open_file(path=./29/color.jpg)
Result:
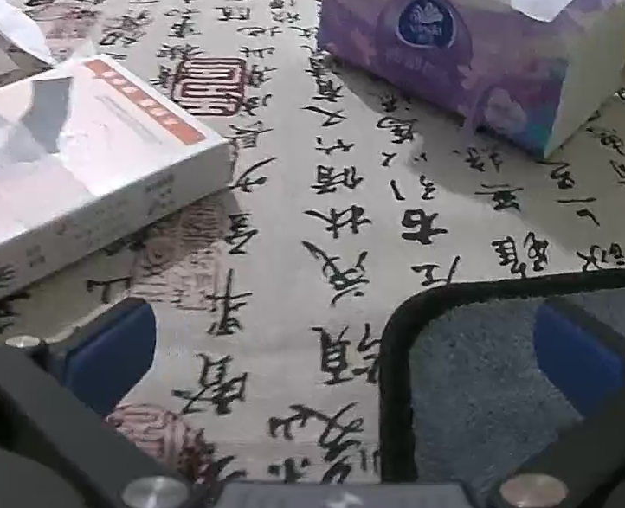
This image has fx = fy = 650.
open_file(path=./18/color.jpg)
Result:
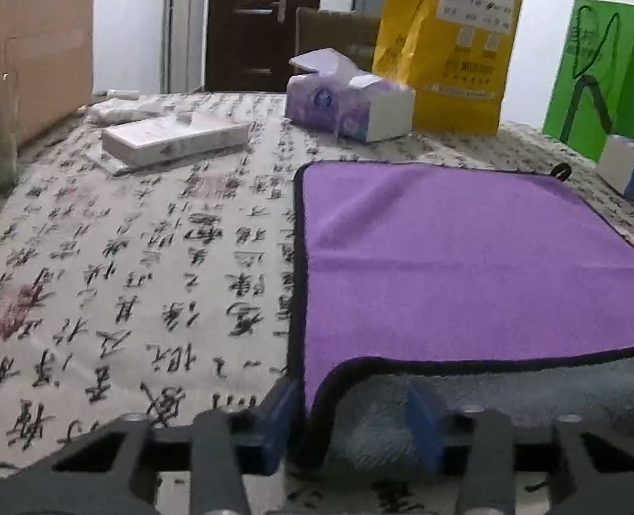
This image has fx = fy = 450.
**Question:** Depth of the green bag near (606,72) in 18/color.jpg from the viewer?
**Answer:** Approx. 542 mm

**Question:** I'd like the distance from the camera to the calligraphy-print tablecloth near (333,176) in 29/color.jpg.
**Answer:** Approx. 246 mm

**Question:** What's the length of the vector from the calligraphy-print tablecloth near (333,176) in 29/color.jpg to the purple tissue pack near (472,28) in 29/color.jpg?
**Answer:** Approx. 81 mm

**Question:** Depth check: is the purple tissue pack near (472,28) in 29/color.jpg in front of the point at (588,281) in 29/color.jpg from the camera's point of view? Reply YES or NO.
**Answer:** NO

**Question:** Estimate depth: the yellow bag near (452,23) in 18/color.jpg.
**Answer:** Approx. 492 mm

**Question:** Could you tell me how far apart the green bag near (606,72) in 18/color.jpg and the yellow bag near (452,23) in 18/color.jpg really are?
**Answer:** Approx. 275 mm

